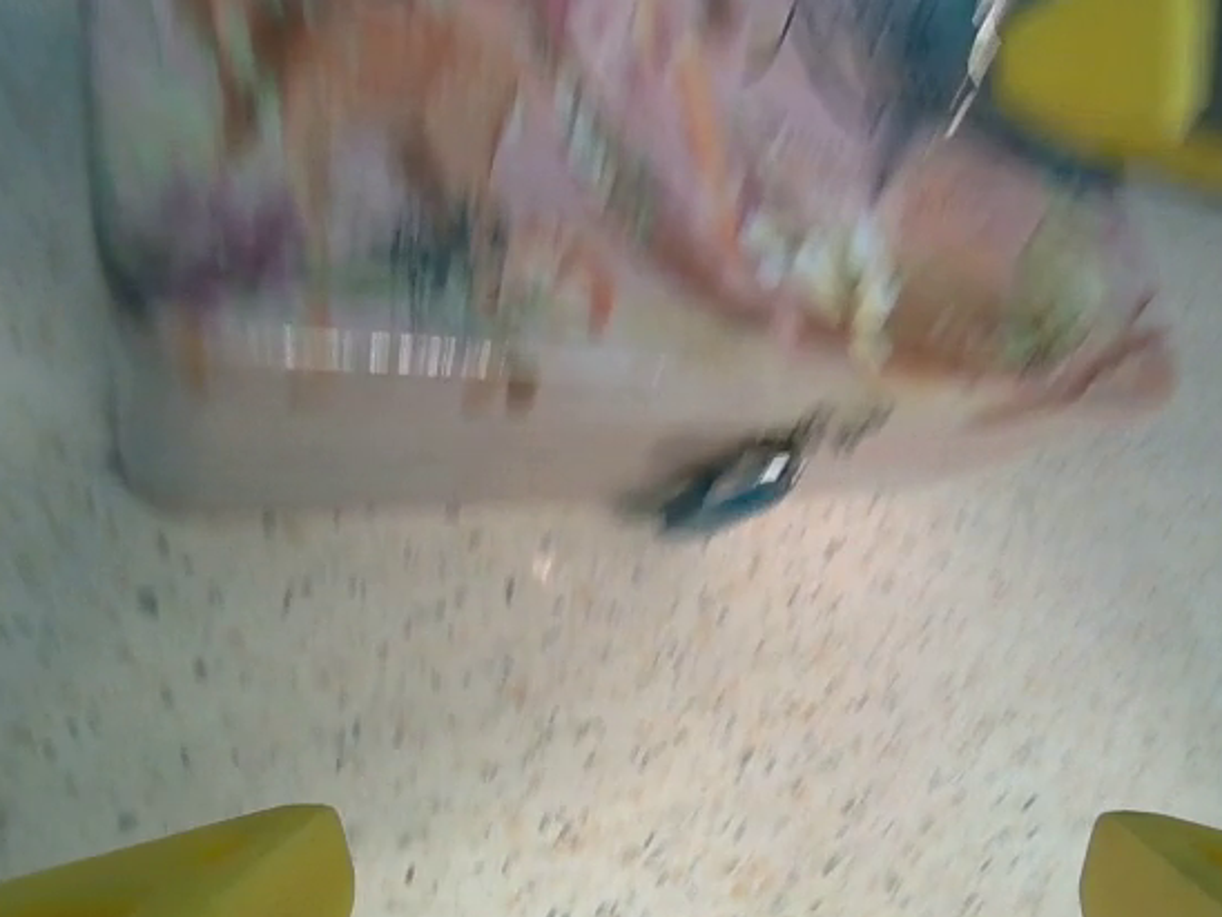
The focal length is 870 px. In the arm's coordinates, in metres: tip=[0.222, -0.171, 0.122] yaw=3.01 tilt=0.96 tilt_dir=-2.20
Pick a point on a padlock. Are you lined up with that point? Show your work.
Padlock: at (725, 487)
Spot straight below the gripper: (413, 839)
Error right in the image ≈ 0.048 m
Error up in the image ≈ 0.075 m
Image right, in the arm's axes = (cos(yaw), sin(yaw)) = (cos(3.01), sin(3.01)) = (-0.991, 0.131)
Image up, in the arm's axes = (-sin(yaw), cos(yaw)) = (-0.131, -0.991)
Move = error right × image right + error up × image up = 0.048 × (-0.991, 0.131) + 0.075 × (-0.131, -0.991) = (-0.057, -0.068) m
Goal = tip + move = (0.222, -0.171) + (-0.057, -0.068) = (0.165, -0.239) m
Distance to move = √((-0.057)² + (-0.068)²) = 0.089 m
Lined up (within 0.02 m)? 0.089 ≥ 0.02, so no
